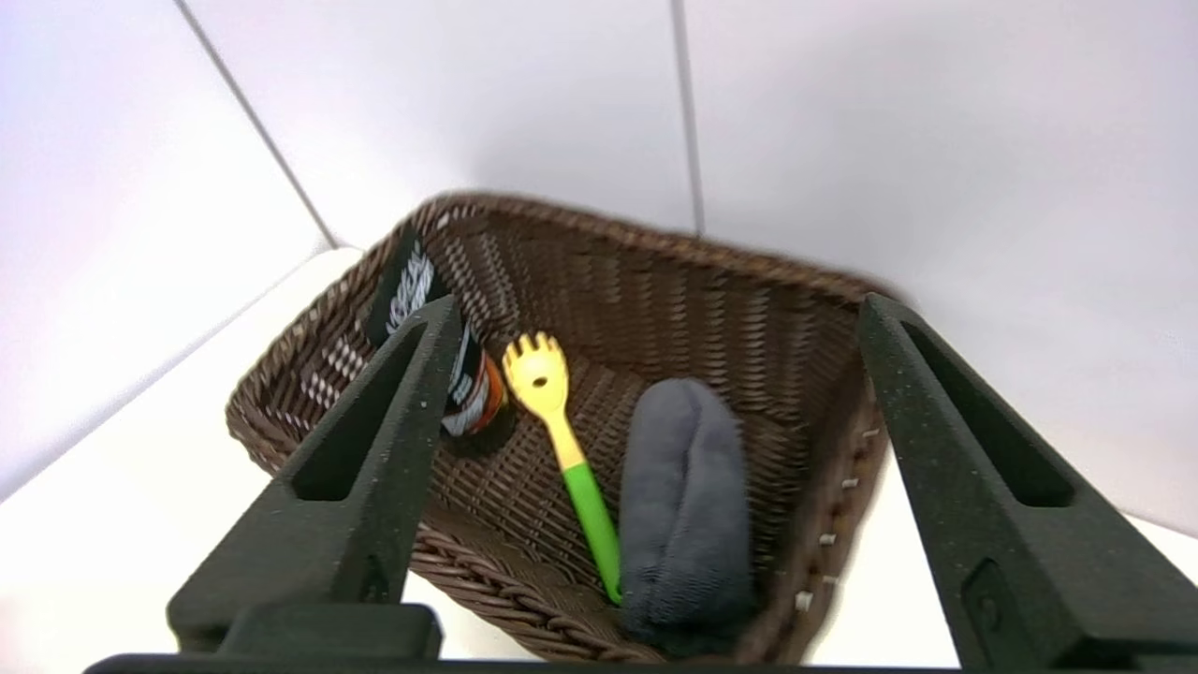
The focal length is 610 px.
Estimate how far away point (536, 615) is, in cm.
21.7
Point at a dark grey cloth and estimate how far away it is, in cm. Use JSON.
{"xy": [684, 504], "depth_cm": 26.2}
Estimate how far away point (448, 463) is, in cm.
38.0
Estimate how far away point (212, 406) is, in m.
0.473
